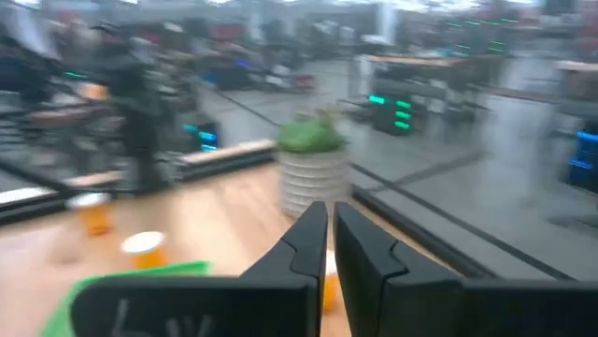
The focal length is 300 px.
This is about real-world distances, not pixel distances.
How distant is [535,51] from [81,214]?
3.196 m

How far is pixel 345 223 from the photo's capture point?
8.6cm

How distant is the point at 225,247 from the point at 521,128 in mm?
2856

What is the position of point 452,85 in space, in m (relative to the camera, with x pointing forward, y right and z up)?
(2.938, 1.518, 0.803)

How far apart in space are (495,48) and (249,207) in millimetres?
2981

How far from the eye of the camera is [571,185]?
90.17 inches

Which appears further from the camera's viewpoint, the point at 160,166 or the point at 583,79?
the point at 583,79

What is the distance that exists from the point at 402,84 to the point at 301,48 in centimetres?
126.4

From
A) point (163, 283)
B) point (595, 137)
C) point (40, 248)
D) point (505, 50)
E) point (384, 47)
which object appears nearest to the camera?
point (163, 283)

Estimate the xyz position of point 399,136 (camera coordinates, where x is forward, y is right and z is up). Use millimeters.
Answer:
(3535, 1195, 373)

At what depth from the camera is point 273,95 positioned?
3768 mm

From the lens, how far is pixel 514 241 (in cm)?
195.8

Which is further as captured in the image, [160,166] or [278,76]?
[278,76]

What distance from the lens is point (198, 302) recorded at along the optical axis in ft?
0.109

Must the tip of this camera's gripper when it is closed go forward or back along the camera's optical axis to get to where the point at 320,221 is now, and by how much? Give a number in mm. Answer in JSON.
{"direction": "back", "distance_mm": 24}

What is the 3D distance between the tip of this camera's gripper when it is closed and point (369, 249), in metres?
0.040

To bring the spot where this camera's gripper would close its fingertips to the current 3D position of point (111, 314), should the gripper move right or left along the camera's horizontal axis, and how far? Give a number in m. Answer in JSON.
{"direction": "left", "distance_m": 0.031}

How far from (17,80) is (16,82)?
2.0 centimetres

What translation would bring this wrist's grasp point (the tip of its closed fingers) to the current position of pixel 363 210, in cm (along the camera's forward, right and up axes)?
(45.0, 11.1, -5.8)

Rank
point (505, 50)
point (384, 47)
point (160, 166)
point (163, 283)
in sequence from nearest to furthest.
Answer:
point (163, 283) < point (160, 166) < point (505, 50) < point (384, 47)

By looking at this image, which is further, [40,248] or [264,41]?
[264,41]

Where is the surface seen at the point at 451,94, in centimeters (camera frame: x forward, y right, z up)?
(295.3, 151.6, 72.4)

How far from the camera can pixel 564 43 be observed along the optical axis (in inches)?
91.31

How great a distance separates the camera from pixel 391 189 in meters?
2.724

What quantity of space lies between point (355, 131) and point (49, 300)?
3544 mm

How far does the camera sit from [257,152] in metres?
0.811

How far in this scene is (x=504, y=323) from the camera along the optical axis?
0.034 metres
